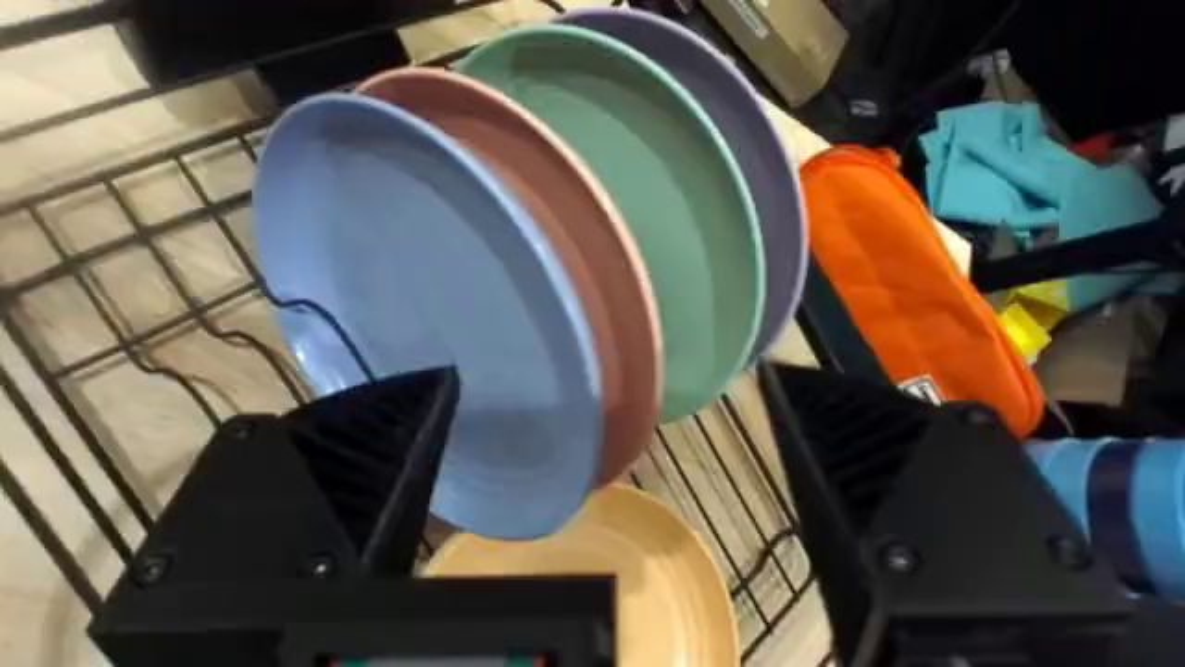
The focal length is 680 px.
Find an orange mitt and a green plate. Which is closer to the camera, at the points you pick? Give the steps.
Orange mitt: pixel (926, 278), depth ~ 41.1 cm
Green plate: pixel (647, 186), depth ~ 26.9 cm
Comparison: 26.9 < 41.1
Closer to the camera: green plate
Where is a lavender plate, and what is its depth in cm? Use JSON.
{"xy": [752, 151], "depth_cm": 25.1}
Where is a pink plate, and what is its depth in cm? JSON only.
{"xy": [554, 204], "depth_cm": 23.4}
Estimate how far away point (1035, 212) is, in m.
1.542
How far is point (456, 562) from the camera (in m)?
0.288
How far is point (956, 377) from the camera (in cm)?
43.2
